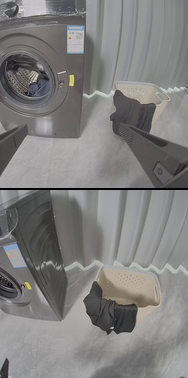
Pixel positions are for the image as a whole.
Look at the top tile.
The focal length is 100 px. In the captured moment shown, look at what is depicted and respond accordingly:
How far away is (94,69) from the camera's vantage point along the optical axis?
101.6cm

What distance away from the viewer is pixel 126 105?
1.859 feet

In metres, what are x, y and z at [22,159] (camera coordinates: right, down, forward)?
(-0.425, 0.453, 0.472)

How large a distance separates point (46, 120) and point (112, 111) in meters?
0.522

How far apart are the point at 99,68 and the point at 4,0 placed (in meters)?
1.316

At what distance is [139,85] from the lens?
814 mm

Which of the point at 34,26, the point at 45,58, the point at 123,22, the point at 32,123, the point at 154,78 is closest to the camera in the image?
the point at 34,26

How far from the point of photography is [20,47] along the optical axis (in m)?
0.302

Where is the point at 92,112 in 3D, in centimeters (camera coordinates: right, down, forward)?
(-1.3, 17.9, 97.9)

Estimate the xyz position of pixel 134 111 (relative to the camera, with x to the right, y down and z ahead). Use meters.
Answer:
(0.239, 0.108, 0.581)

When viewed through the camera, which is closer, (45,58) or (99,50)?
(45,58)

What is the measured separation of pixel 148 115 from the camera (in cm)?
61.6

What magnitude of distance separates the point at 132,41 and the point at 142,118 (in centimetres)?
75.7

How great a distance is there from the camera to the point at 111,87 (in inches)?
47.37

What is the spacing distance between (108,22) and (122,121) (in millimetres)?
889

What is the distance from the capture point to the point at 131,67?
117.6 cm

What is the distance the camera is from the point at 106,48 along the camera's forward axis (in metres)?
0.973

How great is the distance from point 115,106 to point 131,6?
3.194ft

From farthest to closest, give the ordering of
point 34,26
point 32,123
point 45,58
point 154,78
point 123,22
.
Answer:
point 154,78
point 123,22
point 32,123
point 45,58
point 34,26

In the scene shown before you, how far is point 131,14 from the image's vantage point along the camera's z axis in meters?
0.776

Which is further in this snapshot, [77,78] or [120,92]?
[120,92]

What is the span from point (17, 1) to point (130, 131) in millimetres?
507
